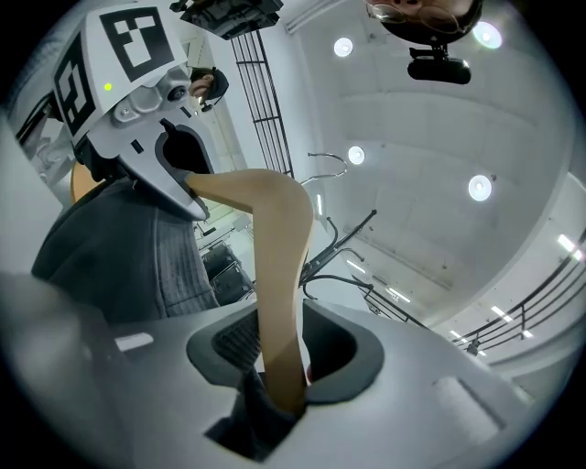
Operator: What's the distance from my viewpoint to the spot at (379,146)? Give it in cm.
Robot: The spot at (379,146) sits about 328.3 centimetres away.
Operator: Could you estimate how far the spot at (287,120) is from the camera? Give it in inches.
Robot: 124.1 inches.
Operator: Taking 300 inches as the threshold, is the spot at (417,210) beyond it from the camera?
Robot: No
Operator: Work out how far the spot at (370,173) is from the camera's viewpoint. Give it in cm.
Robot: That's 394.7 centimetres.
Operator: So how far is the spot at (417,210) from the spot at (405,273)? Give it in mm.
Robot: My estimate is 2613 millimetres.
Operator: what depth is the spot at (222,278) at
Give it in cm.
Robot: Somewhere near 262.4 centimetres.
